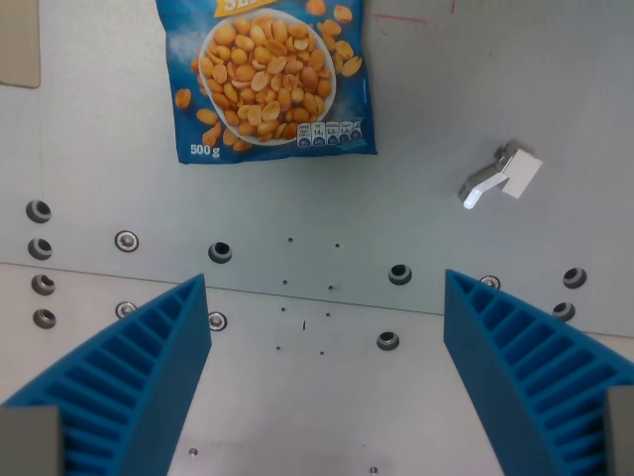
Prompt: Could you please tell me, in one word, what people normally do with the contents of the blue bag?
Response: Eat

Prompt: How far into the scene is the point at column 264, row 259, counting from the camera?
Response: About 47.0 centimeters.

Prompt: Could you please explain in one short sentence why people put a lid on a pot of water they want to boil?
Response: A lid traps heat, so the water boils faster.

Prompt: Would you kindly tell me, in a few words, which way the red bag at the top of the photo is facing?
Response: The bag is blue, not red.

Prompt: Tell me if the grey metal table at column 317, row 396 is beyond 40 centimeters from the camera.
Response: Yes.

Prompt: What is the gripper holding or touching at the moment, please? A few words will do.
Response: Nothing, it's empty.

